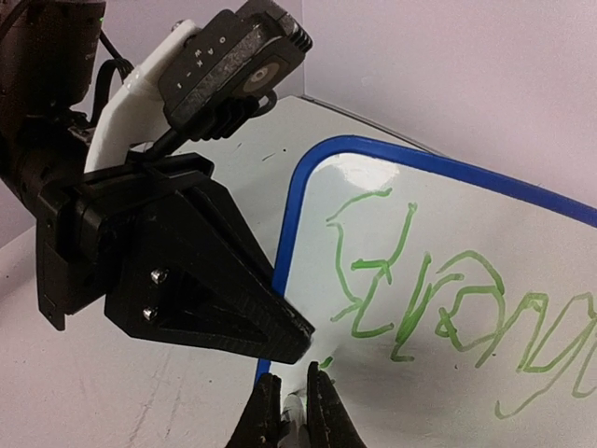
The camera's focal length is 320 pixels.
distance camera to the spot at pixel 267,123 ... 54.3 centimeters
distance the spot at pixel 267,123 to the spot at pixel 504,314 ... 51.1 centimeters
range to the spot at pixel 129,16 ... 34.9 centimeters
